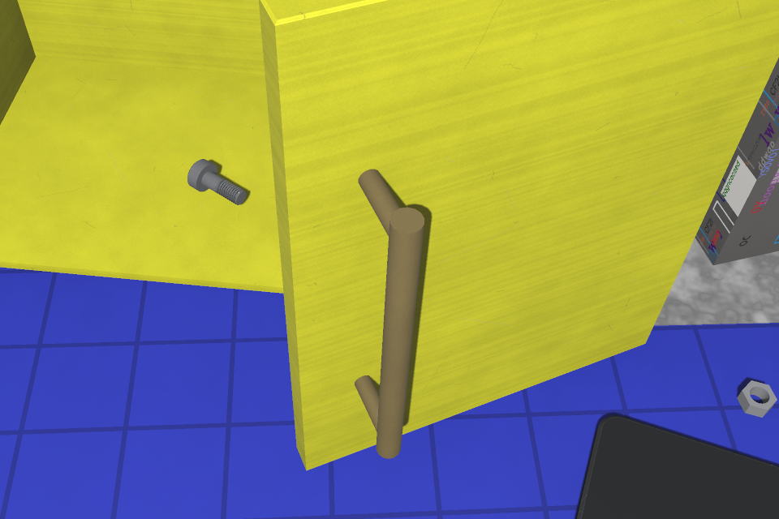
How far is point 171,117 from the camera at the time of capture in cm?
60.4

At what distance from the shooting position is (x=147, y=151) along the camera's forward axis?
58.4cm

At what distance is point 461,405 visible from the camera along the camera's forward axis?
469 millimetres

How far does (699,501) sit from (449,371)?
13.9 cm

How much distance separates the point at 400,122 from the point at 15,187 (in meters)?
0.35

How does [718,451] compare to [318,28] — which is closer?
[318,28]

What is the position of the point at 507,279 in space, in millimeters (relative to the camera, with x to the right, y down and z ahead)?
(51, 9, 393)

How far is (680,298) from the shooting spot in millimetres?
532

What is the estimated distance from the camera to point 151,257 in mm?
529

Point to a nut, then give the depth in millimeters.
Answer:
(760,392), 490 millimeters

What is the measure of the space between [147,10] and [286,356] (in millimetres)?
261

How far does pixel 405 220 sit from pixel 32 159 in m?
0.38

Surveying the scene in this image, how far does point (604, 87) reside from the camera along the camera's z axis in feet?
1.06

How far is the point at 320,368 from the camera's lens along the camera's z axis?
0.38m

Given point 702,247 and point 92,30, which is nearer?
point 702,247

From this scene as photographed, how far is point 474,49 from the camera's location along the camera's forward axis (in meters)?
0.28

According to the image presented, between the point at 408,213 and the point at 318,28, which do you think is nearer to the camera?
the point at 318,28

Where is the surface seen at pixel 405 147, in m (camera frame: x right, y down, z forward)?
(0.005, -0.037, 0.302)
